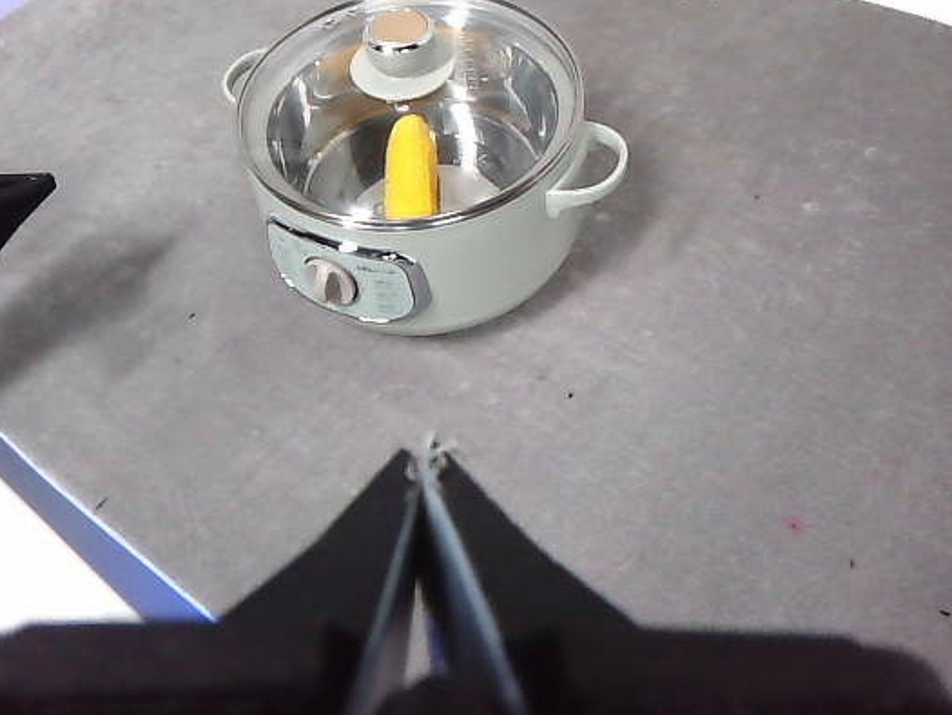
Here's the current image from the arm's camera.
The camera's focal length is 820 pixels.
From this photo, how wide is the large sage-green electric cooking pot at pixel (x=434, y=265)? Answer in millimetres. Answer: approx. 240 millimetres
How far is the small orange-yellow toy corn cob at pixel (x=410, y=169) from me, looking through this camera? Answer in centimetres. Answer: approx. 59.8 centimetres
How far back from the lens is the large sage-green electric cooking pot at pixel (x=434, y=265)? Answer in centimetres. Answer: approx. 51.7 centimetres
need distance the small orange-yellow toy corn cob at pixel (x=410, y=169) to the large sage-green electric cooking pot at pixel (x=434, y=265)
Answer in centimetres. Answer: approx. 11.1 centimetres
